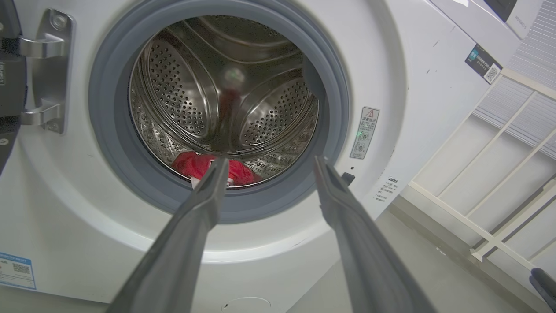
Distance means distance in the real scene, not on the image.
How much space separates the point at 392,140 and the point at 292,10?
0.750 ft

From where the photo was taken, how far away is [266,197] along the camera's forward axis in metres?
0.397

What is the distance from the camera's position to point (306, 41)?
0.809ft

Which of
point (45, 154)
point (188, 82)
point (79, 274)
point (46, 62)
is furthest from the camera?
point (188, 82)

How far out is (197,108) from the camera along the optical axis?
0.675 meters

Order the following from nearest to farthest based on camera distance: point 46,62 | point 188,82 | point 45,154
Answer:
point 46,62 → point 45,154 → point 188,82

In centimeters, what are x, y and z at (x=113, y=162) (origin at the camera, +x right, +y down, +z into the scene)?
(-23.1, 0.8, 29.7)

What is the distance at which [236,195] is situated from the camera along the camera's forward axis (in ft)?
1.393

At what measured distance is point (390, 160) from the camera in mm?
340

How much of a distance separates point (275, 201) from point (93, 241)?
30.5 centimetres

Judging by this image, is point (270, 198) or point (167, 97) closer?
point (270, 198)

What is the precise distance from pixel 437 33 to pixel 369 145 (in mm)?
167

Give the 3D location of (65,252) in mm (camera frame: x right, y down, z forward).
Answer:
(-359, 163, 349)

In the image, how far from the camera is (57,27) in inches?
8.20

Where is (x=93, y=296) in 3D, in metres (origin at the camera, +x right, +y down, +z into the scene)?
(-0.377, 0.287, 0.424)

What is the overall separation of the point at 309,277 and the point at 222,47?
0.613 meters

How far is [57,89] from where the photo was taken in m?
0.238

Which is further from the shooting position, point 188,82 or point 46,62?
point 188,82

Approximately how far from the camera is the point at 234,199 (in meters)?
0.412

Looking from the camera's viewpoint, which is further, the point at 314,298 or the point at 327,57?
the point at 314,298

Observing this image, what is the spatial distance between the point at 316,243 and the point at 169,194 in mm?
280

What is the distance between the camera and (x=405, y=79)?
273mm

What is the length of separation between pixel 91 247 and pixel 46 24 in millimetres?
330
